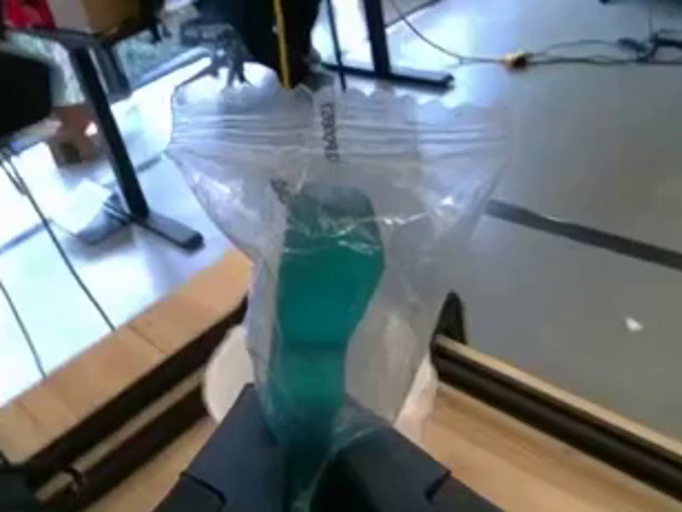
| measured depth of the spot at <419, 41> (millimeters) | 3817 |
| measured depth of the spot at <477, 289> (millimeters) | 2080 |
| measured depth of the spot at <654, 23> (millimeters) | 3337 |
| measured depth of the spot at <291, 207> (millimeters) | 80 |
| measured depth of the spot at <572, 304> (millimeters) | 1966 |
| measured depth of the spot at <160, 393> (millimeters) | 639 |
